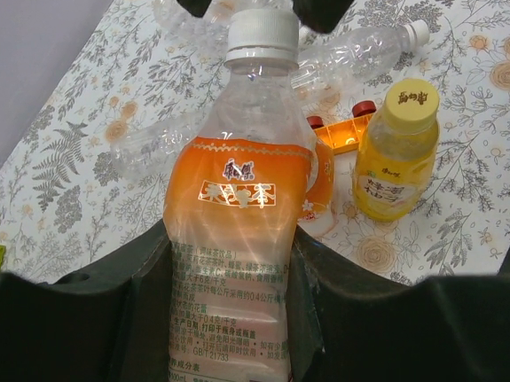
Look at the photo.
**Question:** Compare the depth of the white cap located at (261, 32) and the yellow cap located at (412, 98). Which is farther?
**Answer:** the yellow cap

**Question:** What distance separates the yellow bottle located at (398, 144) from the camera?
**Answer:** about 22.7 centimeters

